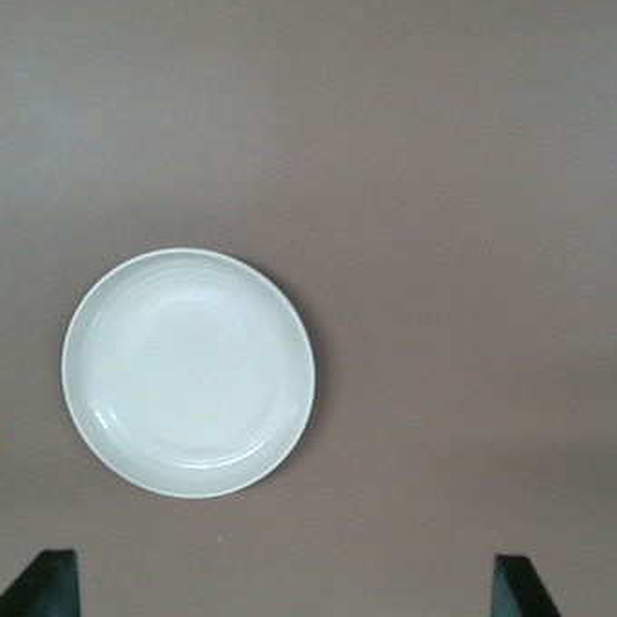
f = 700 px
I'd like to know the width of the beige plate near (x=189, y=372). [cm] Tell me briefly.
The beige plate near (x=189, y=372): about 19.9cm.
